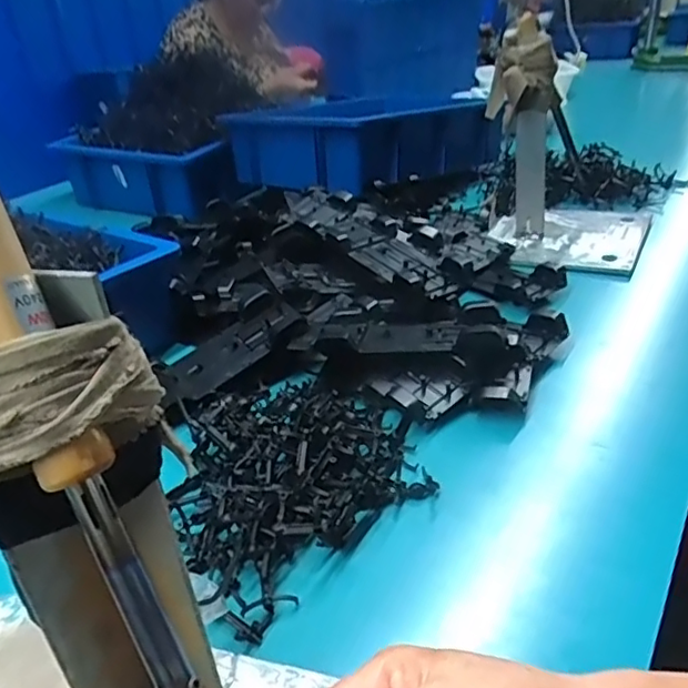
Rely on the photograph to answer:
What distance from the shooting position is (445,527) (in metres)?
0.438

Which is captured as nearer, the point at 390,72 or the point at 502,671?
the point at 502,671

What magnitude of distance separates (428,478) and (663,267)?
473mm

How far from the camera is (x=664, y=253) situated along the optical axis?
31.00 inches

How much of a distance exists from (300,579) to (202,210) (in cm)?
71.9

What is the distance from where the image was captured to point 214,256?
2.534ft

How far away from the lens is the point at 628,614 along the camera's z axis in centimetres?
35.1

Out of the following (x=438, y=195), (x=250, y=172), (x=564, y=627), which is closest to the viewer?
(x=564, y=627)

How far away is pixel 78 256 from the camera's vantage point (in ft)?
2.198

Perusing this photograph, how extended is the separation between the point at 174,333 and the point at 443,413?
0.318 meters

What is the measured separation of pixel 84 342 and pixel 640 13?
2171 mm

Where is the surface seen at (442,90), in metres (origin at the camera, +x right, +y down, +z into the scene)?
(0.225, -0.580, 1.443)

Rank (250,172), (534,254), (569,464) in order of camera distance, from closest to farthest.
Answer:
(569,464)
(534,254)
(250,172)

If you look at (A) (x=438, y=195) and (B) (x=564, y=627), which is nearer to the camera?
(B) (x=564, y=627)

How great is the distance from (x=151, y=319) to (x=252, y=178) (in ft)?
1.375

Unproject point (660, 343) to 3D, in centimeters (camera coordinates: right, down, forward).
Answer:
(31.1, -0.1, 61.9)

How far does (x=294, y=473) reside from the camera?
0.436 metres

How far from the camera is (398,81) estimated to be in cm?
136.4

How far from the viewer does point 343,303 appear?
0.646m

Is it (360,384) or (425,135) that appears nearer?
(360,384)

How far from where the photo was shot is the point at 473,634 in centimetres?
36.2

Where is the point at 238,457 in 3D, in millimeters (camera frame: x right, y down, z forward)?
(-80, 85, 474)

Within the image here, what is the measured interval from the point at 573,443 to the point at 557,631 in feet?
0.574
